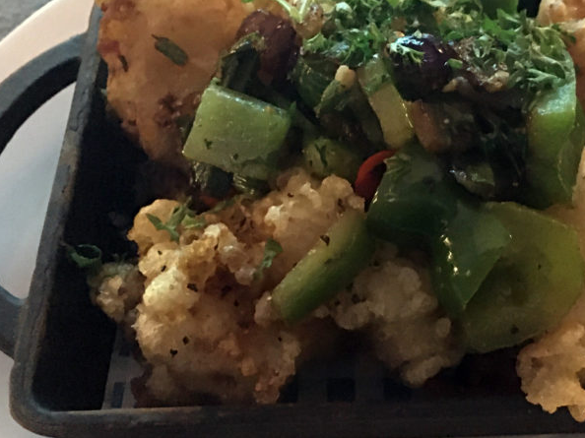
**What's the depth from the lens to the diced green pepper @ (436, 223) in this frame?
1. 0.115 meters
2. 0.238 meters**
2.

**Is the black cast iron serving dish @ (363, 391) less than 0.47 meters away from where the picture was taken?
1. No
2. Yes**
2.

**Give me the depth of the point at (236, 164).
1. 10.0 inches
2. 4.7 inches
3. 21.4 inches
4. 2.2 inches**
1.

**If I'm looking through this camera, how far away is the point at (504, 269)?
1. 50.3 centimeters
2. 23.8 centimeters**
2.

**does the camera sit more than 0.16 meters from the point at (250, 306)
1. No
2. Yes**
2.

